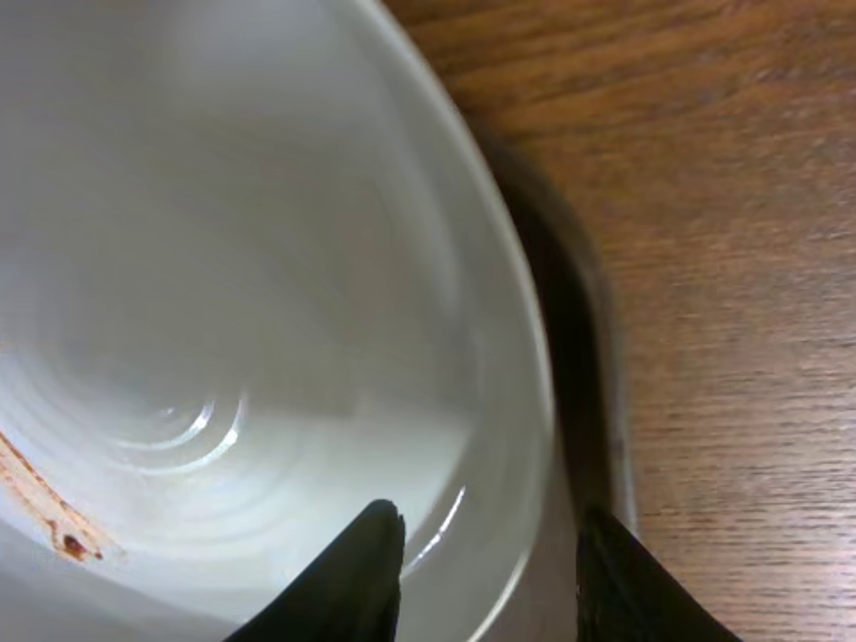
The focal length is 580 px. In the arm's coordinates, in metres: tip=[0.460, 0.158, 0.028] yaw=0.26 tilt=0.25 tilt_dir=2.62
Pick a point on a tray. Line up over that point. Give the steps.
Tray: pixel (587, 411)
Spot straight below the gripper: (506, 454)
Error right in the picture ≈ 0.016 m
Error up in the picture ≈ 0.010 m
Picture right, in the arm's axes = (cos(yaw), sin(yaw)) = (cos(0.26), sin(0.26)) = (0.966, 0.257)
Picture up, in the arm's axes = (-sin(yaw), cos(yaw)) = (-0.257, 0.966)
Move = error right · picture right + error up · picture up = 0.016 · (0.966, 0.257) + 0.010 · (-0.257, 0.966) = (0.013, 0.014) m
Goal = tip + move = (0.460, 0.158) + (0.013, 0.014) = (0.473, 0.172) m
Length of the move = √(0.013² + 0.014²) = 0.019 m
Already lined up (within 0.02 m)? 0.019 < 0.02, so yes
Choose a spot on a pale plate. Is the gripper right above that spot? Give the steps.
Pale plate: pixel (188, 304)
Spot straight below the gripper: (506, 454)
Error right in the picture ≈ -0.074 m
Error up in the picture ≈ 0.028 m
Picture right, in the arm's axes = (cos(yaw), sin(yaw)) = (cos(0.26), sin(0.26)) = (0.966, 0.257)
Picture up, in the arm's axes = (-sin(yaw), cos(yaw)) = (-0.257, 0.966)
Move = error right · picture right + error up · picture up = -0.074 · (0.966, 0.257) + 0.028 · (-0.257, 0.966) = (-0.079, 0.008) m
Goal = tip + move = (0.460, 0.158) + (-0.079, 0.008) = (0.381, 0.166) m
Length of the move = √((-0.079)² + 0.008²) = 0.079 m
Lined up (within 0.02 m)? 0.079 ≥ 0.02, so no
